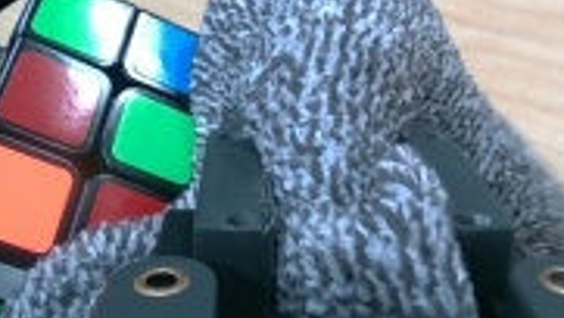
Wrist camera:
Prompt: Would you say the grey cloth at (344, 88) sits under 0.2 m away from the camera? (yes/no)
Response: Yes.

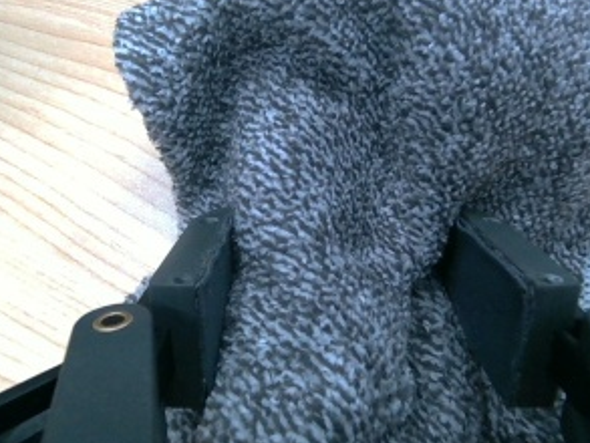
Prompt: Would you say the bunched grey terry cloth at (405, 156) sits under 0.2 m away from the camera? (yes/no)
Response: Yes.

